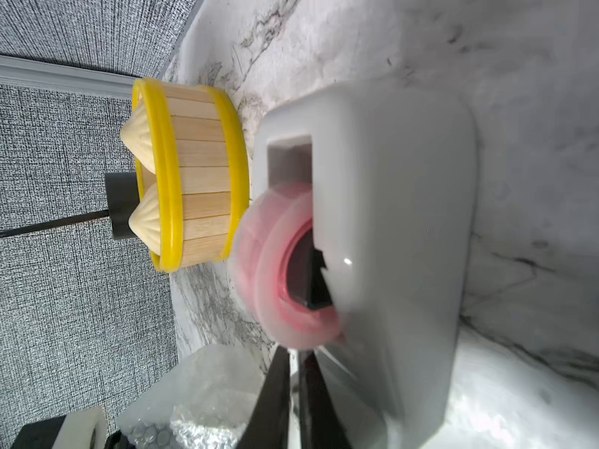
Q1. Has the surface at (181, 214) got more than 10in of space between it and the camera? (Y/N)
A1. N

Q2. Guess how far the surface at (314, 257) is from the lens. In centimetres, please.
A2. 6.6

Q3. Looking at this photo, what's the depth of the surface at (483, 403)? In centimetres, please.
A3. 8.1

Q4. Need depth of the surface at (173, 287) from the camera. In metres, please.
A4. 0.575

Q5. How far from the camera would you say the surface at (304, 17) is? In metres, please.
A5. 0.123

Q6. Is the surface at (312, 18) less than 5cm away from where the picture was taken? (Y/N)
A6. N

